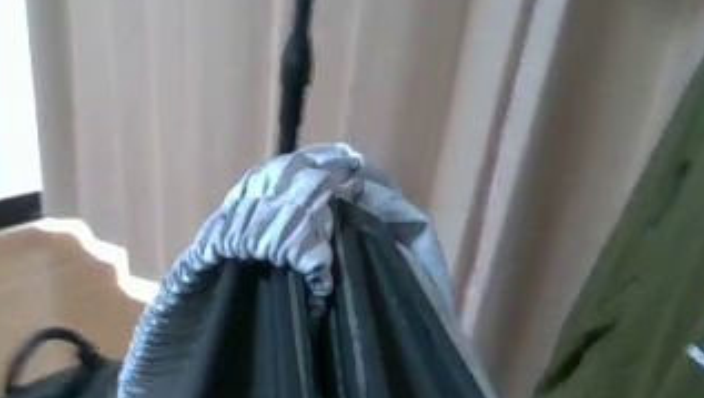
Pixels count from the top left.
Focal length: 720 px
Of the spot at (72, 236) and the spot at (463, 150), the one in front from the camera's view is the spot at (463, 150).
Measured from the camera, the spot at (634, 350) is 64 cm away.
Relative to the camera, the spot at (674, 123) sits at a depth of 62 cm.
The spot at (689, 174) has a depth from the camera of 58 cm.
The spot at (129, 41) is at a depth of 138 cm.
The photo places the spot at (469, 5) at a depth of 81 cm.
